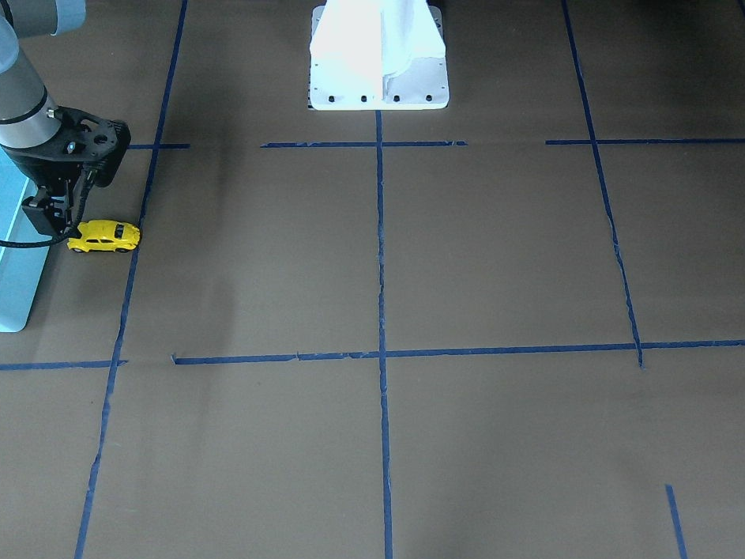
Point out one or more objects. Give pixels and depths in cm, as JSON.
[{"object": "yellow beetle toy car", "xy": [99, 235], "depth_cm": 85.2}]
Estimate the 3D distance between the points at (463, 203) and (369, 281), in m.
0.223
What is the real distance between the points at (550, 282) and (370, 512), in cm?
45.0
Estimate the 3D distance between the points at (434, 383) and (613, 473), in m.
0.283
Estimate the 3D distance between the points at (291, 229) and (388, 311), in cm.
22.0
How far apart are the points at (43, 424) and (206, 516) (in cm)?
27.6
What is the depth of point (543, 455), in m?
0.783
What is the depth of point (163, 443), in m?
0.766
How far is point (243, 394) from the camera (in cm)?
80.1
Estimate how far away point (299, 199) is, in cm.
94.0
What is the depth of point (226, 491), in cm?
74.7
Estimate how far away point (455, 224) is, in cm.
93.3
